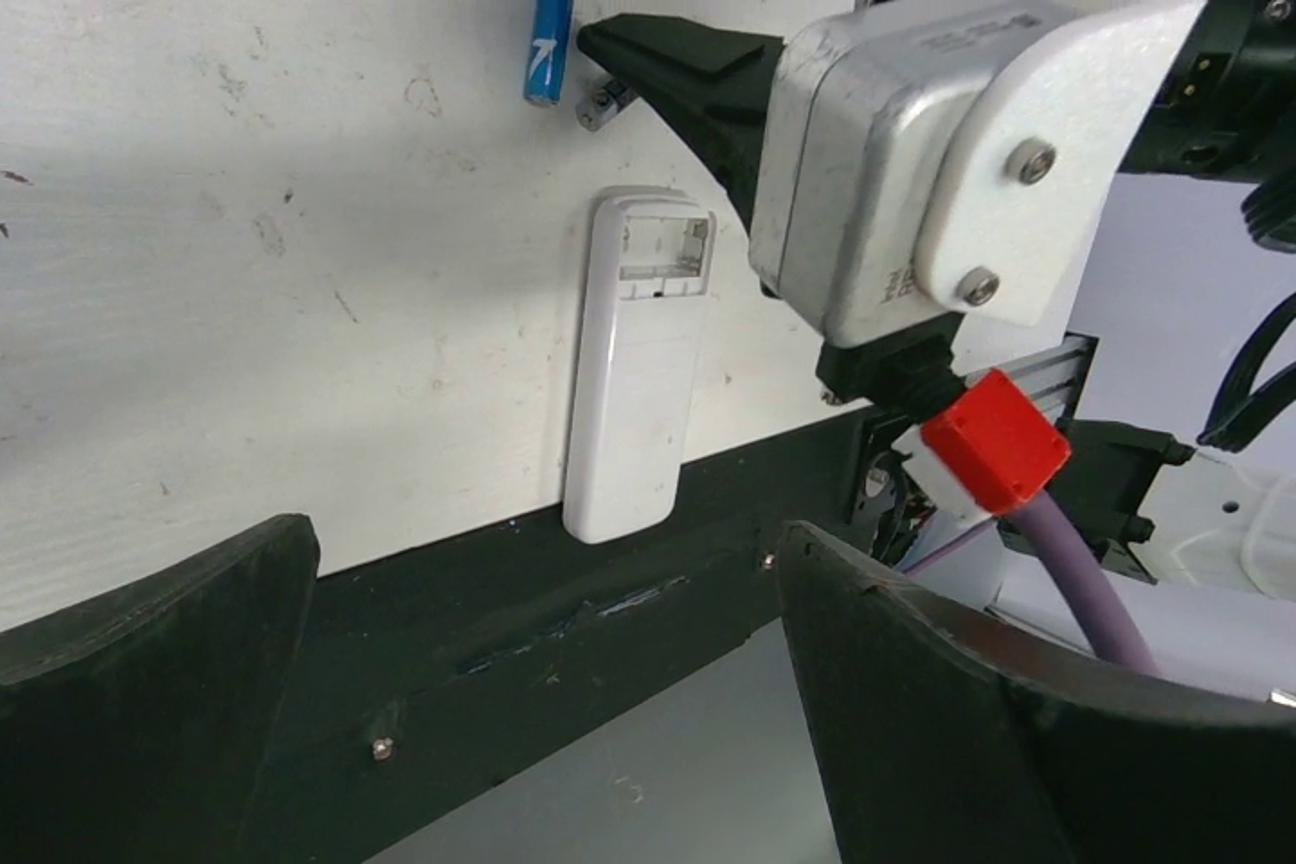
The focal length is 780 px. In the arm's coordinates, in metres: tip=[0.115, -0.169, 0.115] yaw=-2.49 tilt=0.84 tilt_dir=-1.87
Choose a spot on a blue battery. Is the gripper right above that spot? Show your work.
Blue battery: pixel (555, 53)
Where the gripper would land: (299, 379)
Gap right in the picture ≈ 0.088 m
Gap up in the picture ≈ 0.086 m
Picture right, in the arm's axes = (cos(yaw), sin(yaw)) = (cos(-2.49), sin(-2.49)) = (-0.795, -0.606)
Picture up, in the arm's axes = (-sin(yaw), cos(yaw)) = (0.606, -0.795)
Move = gap right × picture right + gap up × picture up = 0.088 × (-0.795, -0.606) + 0.086 × (0.606, -0.795) = (-0.018, -0.122) m
New position = tip + move = (0.115, -0.169) + (-0.018, -0.122) = (0.097, -0.291) m
Length of the move = √((-0.018)² + (-0.122)²) = 0.123 m
Lined up (within 0.02 m)? 0.123 ≥ 0.02, so no
